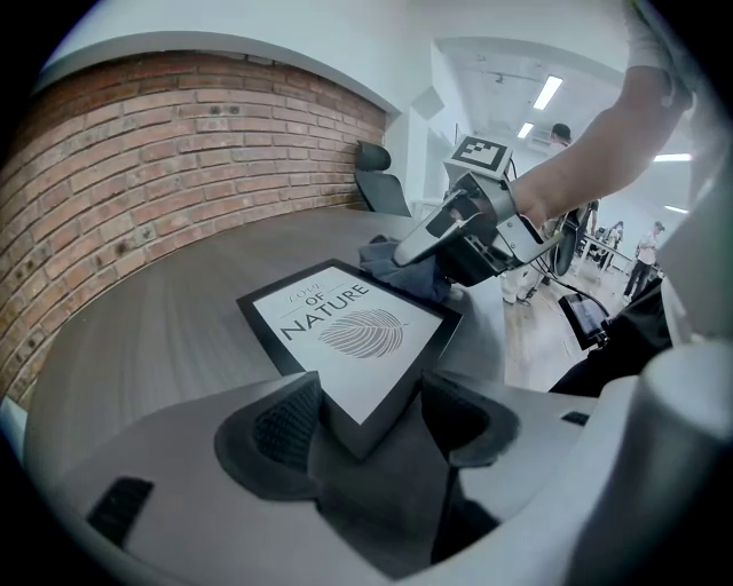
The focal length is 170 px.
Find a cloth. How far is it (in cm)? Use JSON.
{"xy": [420, 279], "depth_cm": 18.0}
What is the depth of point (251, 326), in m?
0.15
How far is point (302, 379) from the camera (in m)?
0.08
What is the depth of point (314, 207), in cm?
82.5
